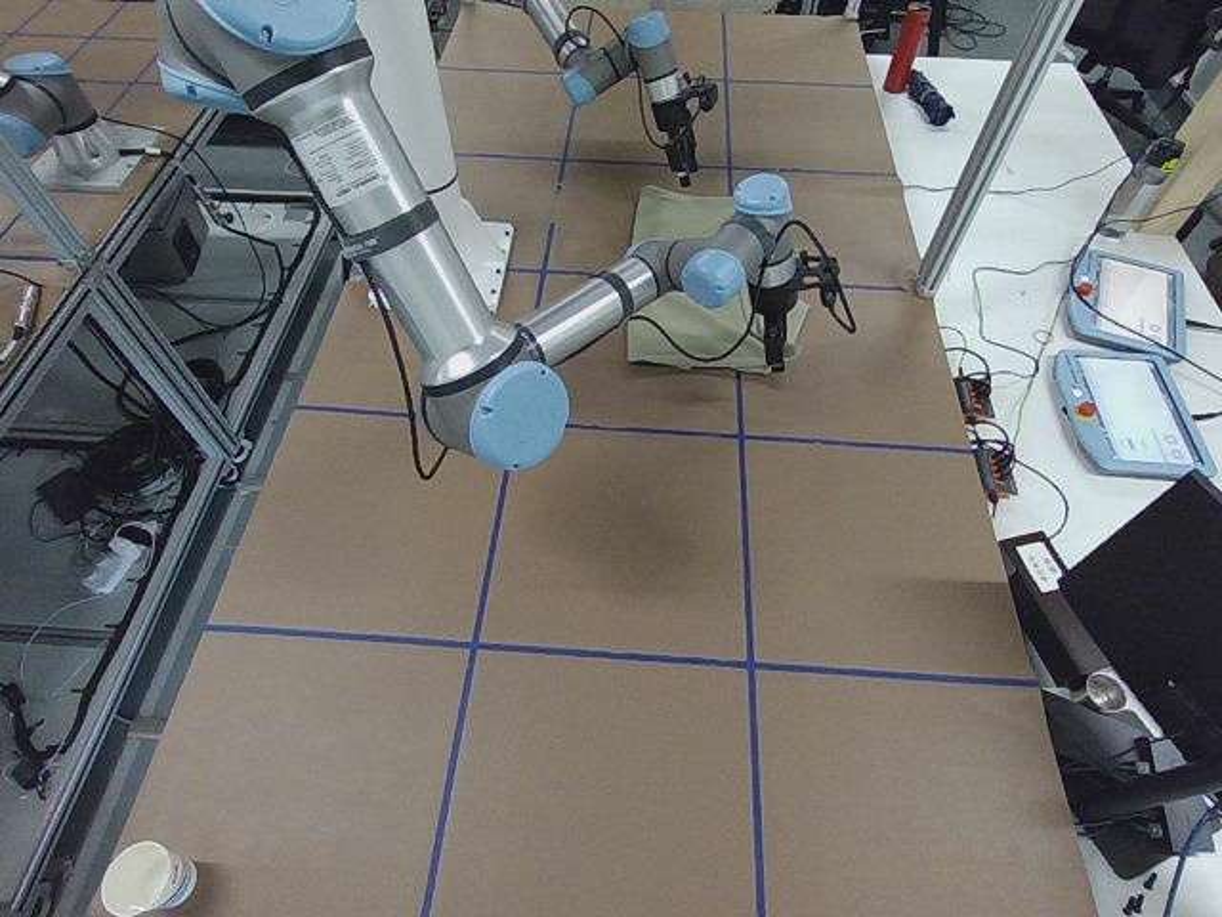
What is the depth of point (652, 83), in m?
1.405
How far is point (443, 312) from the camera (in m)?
0.682
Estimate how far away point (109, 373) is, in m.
2.225
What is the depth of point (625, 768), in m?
0.927
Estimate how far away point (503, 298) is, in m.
1.423
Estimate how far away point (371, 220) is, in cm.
63.1
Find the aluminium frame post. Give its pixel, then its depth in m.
(1051, 29), 1.012 m
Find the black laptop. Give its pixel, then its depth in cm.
(1148, 597), 87.5 cm
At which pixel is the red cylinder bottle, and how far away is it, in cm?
(911, 29), 195.4 cm
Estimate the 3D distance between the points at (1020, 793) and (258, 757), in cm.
99.5
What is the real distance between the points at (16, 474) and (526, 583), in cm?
187.9
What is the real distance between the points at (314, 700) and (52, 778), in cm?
109.2
